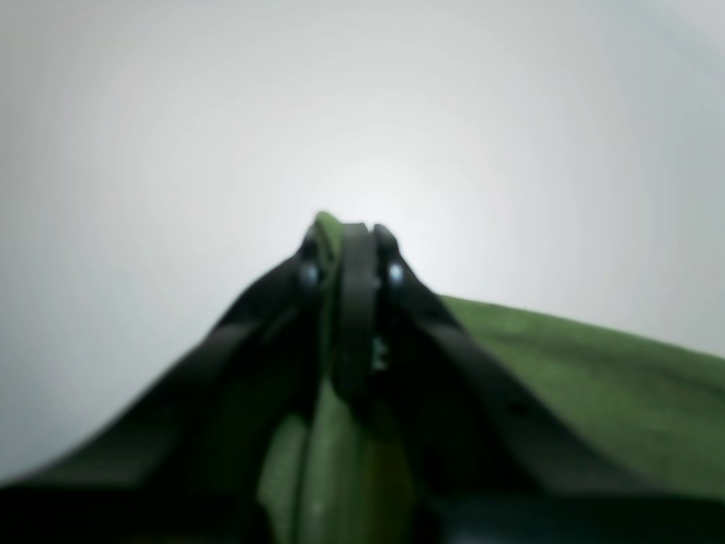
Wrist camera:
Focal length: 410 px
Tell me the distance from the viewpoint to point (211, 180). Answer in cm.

about 13 cm

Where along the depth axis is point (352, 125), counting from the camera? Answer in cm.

about 14 cm

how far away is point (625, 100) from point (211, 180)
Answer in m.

about 0.15 m

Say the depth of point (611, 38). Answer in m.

about 0.16 m

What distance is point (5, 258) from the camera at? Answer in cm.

about 12 cm

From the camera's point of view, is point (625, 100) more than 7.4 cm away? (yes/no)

yes

